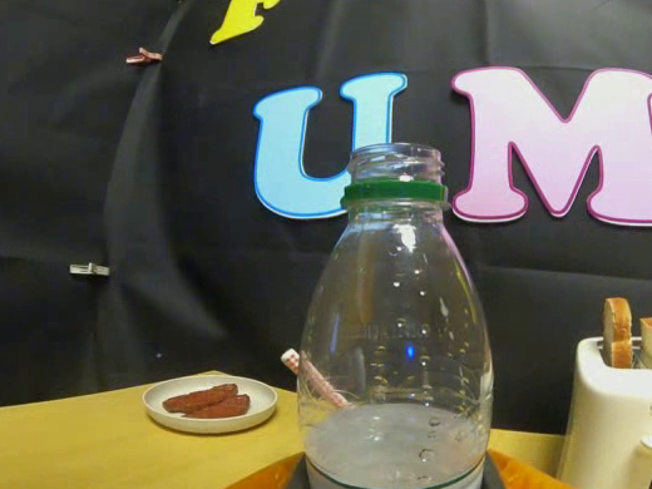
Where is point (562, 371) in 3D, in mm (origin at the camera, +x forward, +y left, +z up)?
(453, -309, -190)

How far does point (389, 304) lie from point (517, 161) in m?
0.522

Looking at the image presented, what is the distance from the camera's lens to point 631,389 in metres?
0.167

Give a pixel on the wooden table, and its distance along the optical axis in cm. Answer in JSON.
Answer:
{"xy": [88, 459], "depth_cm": 34.5}

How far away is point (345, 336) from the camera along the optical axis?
10.1 centimetres

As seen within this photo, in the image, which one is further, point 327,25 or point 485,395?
point 327,25

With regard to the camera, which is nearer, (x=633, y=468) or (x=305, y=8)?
(x=633, y=468)

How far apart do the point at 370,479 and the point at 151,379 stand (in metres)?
0.981

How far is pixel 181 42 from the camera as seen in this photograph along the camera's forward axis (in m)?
1.075

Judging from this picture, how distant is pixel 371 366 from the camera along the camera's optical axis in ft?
0.318

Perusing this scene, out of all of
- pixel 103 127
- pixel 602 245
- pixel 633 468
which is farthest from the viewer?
pixel 103 127

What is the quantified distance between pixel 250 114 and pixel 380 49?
0.308 metres

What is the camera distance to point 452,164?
57.9 cm

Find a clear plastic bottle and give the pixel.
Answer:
(396, 409)

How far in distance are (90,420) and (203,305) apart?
419mm

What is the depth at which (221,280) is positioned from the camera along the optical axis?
2.646ft

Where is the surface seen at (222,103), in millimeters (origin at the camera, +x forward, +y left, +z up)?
(886, 249, 375)

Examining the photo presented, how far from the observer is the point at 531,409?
1.534 ft

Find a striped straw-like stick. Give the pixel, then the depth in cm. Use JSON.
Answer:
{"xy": [314, 379], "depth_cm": 10.5}

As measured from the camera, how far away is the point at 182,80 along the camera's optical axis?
1006 millimetres
